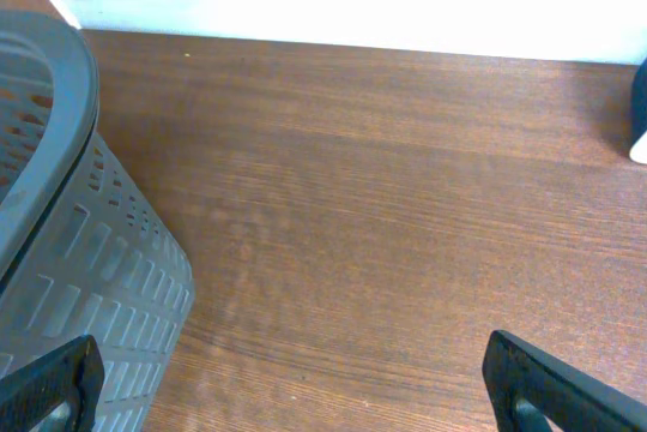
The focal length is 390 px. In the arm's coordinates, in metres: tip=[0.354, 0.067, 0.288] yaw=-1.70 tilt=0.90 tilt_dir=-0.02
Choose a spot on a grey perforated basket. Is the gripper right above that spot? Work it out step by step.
Grey perforated basket: at (50, 263)
Spot straight below the gripper: (336, 389)
Offset right in the picture ≈ -0.119 m
Offset up in the picture ≈ 0.045 m
Picture right, in the arm's axes = (cos(yaw), sin(yaw)) = (cos(-1.70), sin(-1.70)) = (-0.129, -0.992)
Picture up, in the arm's axes = (-sin(yaw), cos(yaw)) = (0.992, -0.129)
Move = offset right × picture right + offset up × picture up = -0.119 × (-0.129, -0.992) + 0.045 × (0.992, -0.129) = (0.060, 0.112) m
New position = tip + move = (0.354, 0.067) + (0.060, 0.112) = (0.414, 0.179) m
Length of the move = √(0.060² + 0.112²) = 0.127 m
Lined up (within 0.02 m)? 0.127 ≥ 0.02, so no
